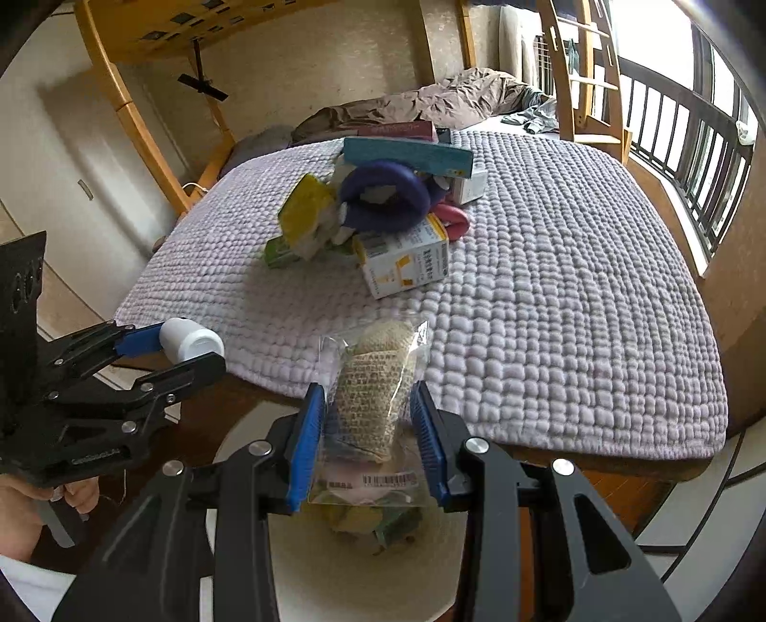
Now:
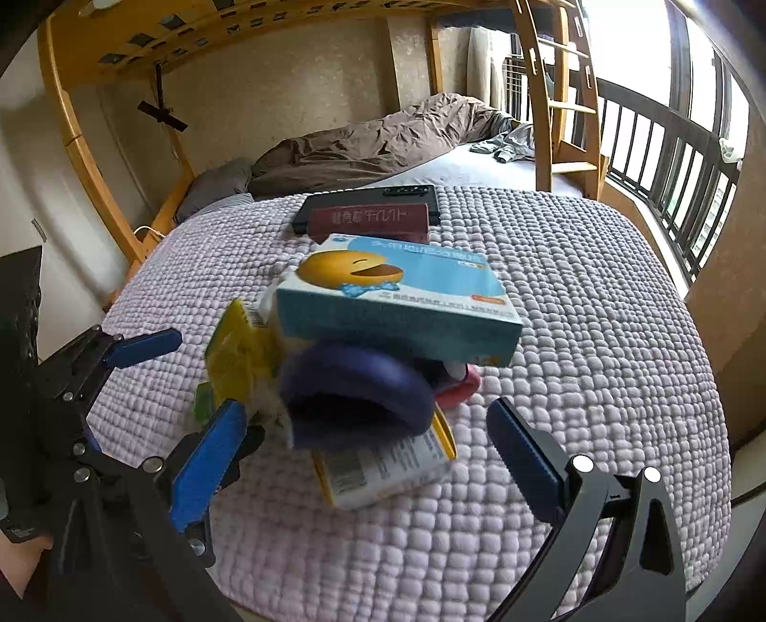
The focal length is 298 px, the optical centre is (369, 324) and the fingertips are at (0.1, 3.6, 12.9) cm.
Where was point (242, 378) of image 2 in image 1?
[310, 214]
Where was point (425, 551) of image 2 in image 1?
[431, 328]
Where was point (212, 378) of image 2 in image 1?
[283, 227]
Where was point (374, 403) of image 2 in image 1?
[396, 193]
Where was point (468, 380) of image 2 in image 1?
[460, 219]
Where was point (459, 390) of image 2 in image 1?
[454, 227]
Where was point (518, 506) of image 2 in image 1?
[502, 303]
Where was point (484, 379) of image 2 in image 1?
[476, 230]
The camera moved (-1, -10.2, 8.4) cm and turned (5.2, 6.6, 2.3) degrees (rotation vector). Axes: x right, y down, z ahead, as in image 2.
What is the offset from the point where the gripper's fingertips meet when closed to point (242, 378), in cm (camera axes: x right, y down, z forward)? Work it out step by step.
In image 1: (310, 214)
Lens distortion: too large to triangulate
Depth ≈ 14.7 cm
Right of the camera ≈ -6.8 cm
Down from the camera ≈ 2.9 cm
From the fingertips = (right, down, depth) - fingertips = (-6.8, 2.9, 14.7) - (0.1, 3.6, 12.9) = (-6.9, -0.7, 1.8) cm
Is that point where the fingertips would close? no
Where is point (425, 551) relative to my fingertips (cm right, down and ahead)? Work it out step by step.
In image 1: (431, 328)
Lens distortion: too large to triangulate
Depth ≈ 12.3 cm
Right of the camera ≈ 3.0 cm
Down from the camera ≈ 12.2 cm
From the fingertips = (right, down, depth) - fingertips = (3.0, 12.2, 12.3) - (0.1, 3.6, 12.9) = (2.9, 8.6, -0.6) cm
Is that point where the fingertips would close? no
